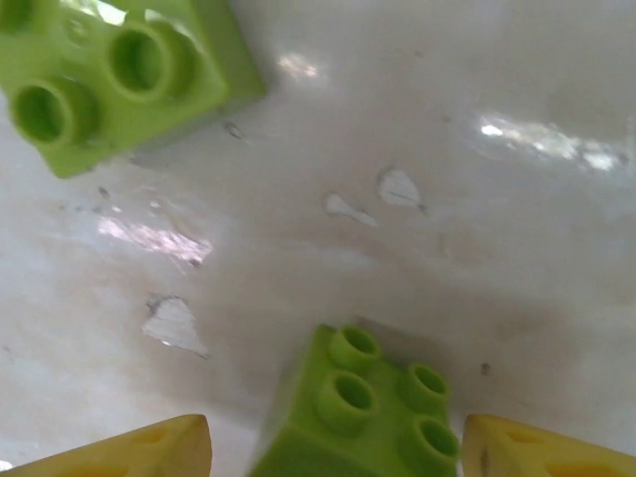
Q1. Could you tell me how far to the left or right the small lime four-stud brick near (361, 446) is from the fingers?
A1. 4 millimeters right

